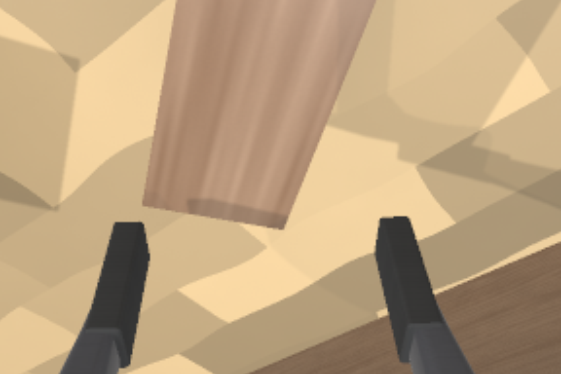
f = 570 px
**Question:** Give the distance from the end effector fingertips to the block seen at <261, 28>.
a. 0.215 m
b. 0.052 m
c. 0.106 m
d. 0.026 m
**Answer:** b. 0.052 m

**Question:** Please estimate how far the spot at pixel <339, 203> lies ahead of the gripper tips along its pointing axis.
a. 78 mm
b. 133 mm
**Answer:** a. 78 mm

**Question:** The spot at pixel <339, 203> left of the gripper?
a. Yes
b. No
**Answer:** b. No

